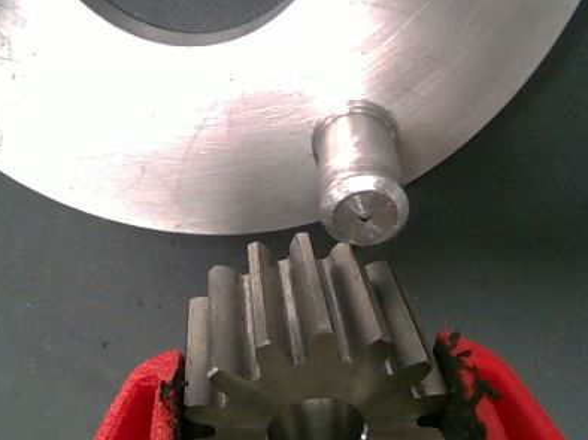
### Would you mind estimating how wide the bare steel pin is?
Probably around 14 mm.

### Can you tell me which is farther away, the round silver plate or the smaller gear?
That's the round silver plate.

